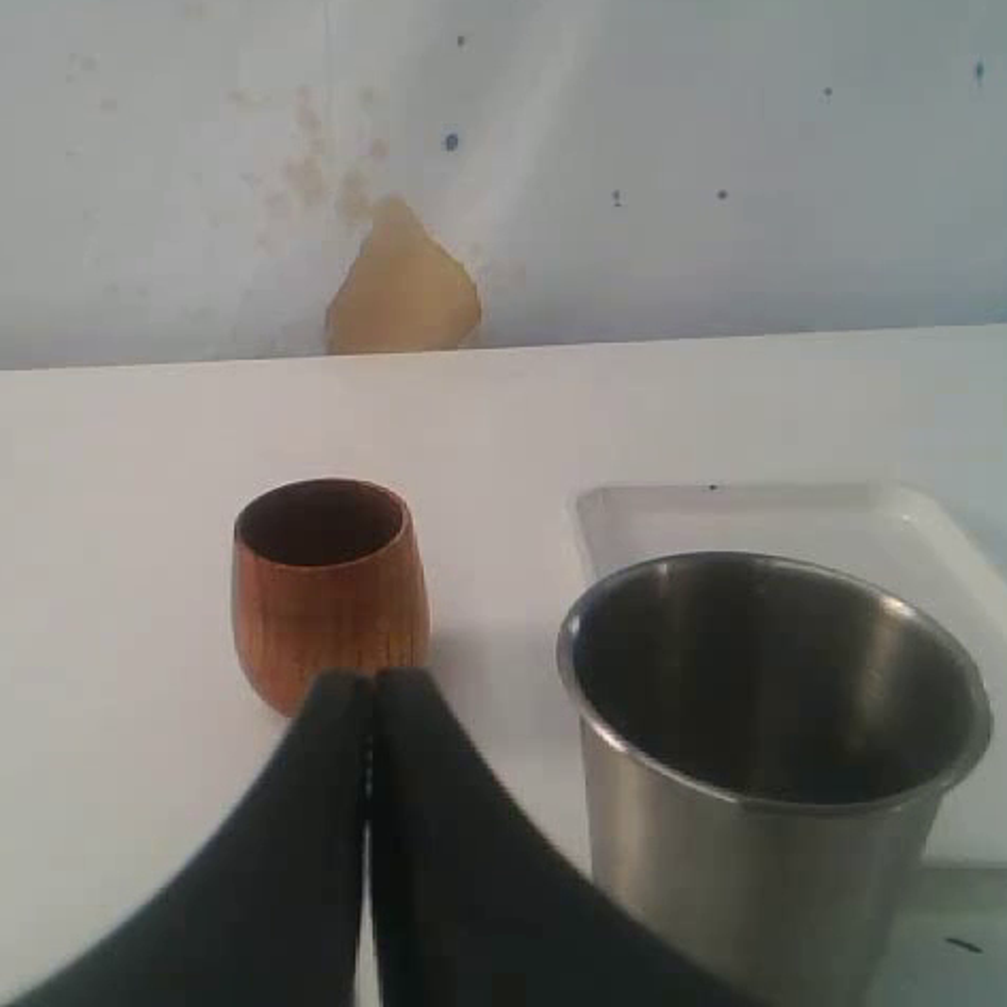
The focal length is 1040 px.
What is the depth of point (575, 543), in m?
0.50
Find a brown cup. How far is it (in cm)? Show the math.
Pixel: (328, 590)
Edge pixels: (233, 610), (423, 572)
Apparent size = √((423 − 233)² + (610 − 572)²) = 194 px
True size ≈ 7.0 cm
Depth = focal length × true size / apparent size = 1040 × 7.0 / 194 = 37.5 cm
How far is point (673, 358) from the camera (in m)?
0.69
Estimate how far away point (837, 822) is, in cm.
22.7
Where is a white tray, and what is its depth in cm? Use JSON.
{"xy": [882, 533], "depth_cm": 50.2}
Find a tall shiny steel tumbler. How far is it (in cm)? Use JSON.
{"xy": [784, 720], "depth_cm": 31.8}
